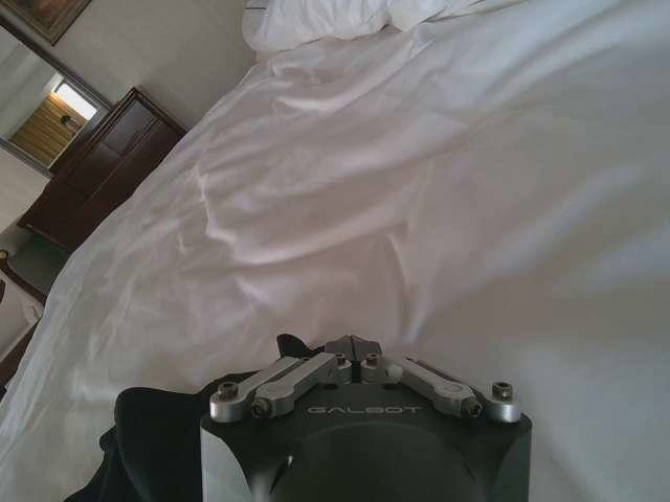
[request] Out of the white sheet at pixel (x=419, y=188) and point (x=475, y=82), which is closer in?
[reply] The white sheet at pixel (x=419, y=188)
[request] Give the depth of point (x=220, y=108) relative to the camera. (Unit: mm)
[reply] Around 1201 mm
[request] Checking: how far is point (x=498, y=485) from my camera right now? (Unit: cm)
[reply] Around 9.5 cm
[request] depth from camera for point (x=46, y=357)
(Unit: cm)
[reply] Around 73.1 cm
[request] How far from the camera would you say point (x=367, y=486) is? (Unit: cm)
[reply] Around 9.0 cm
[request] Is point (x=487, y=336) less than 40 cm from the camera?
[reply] Yes
